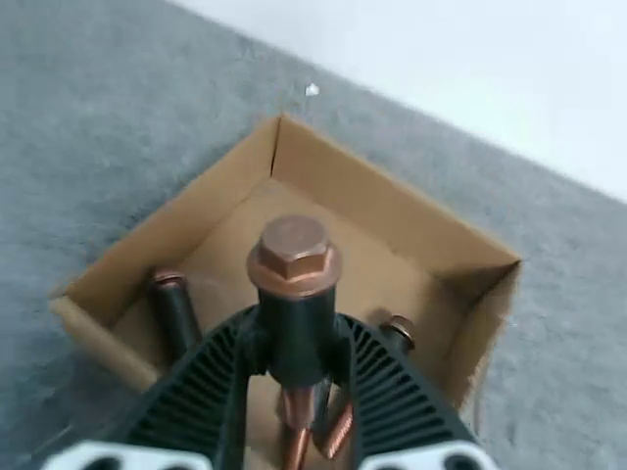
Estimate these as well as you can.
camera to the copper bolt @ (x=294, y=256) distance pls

8.9 centimeters

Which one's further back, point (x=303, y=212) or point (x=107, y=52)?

Point (x=107, y=52)

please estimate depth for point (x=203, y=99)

34.2 centimeters

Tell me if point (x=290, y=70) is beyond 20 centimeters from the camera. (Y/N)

Y

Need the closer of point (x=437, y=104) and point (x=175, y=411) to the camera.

Point (x=175, y=411)

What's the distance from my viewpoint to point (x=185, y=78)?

35.3 centimeters

